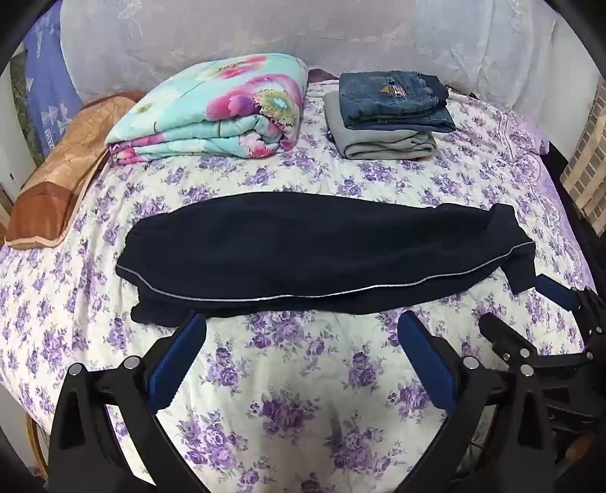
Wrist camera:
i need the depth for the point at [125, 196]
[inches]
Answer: 13.0 in
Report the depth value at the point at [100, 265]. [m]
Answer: 0.253 m
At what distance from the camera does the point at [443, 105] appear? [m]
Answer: 0.355 m
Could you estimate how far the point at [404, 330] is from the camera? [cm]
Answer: 10.3 cm
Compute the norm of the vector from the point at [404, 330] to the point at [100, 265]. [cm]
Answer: 38.3 cm
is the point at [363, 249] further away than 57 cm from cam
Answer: no
